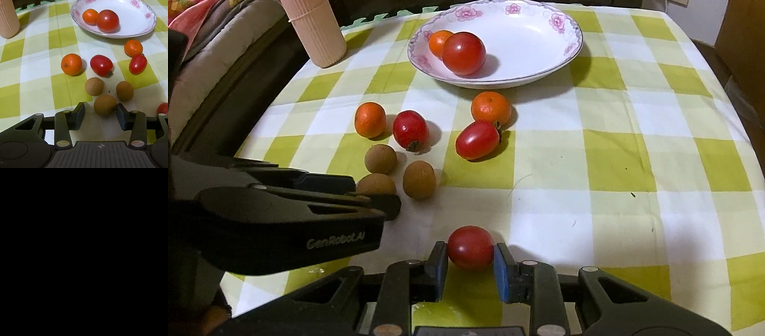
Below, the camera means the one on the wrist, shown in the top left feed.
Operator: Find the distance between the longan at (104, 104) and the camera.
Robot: Depth: 6.0in.
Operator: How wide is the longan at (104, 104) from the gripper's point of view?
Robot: Looks like 1.0in.
